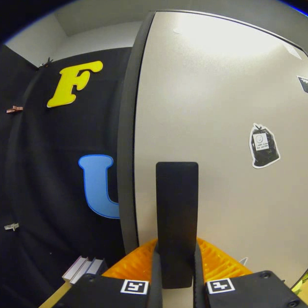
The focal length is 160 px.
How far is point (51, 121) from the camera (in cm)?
52.6
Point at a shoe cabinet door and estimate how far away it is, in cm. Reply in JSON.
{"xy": [233, 136], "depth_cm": 15.1}
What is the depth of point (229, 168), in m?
0.152
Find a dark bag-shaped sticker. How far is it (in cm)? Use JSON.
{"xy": [265, 145], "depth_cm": 15.6}
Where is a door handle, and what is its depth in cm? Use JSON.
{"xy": [177, 219], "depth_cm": 11.2}
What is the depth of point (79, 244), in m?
0.569
